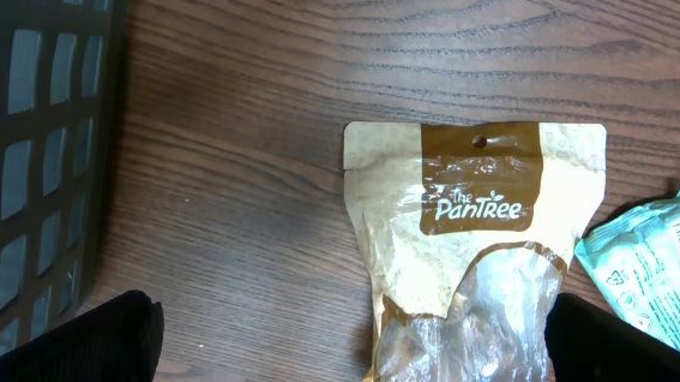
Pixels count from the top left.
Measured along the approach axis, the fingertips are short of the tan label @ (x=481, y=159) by 0.13 m.
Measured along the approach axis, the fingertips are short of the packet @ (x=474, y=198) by 0.12 m.
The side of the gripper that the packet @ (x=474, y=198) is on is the right.
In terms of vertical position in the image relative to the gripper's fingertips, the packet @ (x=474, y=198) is further up.
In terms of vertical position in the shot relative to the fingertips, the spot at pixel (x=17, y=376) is further down.
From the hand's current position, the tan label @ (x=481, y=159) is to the right.
